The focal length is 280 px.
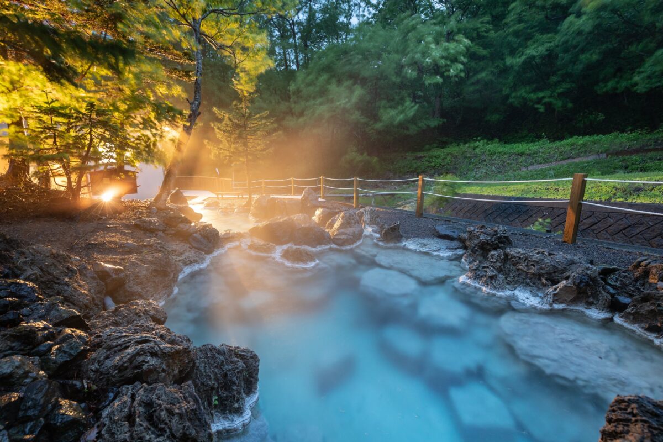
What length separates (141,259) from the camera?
14.0 feet

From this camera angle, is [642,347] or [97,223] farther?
[97,223]

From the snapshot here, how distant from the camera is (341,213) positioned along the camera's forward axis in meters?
7.95

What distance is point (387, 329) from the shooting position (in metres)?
4.00

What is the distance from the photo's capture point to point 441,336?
3.80 meters

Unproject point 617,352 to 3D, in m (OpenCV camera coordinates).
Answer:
(3.14, 1.44, 3.08)

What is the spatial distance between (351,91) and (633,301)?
16179 millimetres

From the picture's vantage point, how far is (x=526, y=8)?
1599 centimetres

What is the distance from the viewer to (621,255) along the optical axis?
426 centimetres

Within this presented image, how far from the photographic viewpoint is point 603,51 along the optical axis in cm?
1412

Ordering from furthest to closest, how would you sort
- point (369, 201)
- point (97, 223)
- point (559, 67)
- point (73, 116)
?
point (559, 67)
point (369, 201)
point (97, 223)
point (73, 116)

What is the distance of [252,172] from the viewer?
22.7 m

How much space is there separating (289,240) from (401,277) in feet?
9.87

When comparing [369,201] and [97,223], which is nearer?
[97,223]

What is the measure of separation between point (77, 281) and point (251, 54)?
1054 cm

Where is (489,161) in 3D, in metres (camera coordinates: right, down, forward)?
(8.26, -3.10, 14.67)

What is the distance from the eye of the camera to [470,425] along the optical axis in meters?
2.52

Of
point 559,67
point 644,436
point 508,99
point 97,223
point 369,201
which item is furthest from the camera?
point 508,99

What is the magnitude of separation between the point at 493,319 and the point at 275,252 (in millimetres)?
4581

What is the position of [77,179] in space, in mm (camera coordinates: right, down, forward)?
(-4688, -770, 5191)

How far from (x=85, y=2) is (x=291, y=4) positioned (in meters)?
8.54

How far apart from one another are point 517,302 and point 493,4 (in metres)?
23.9
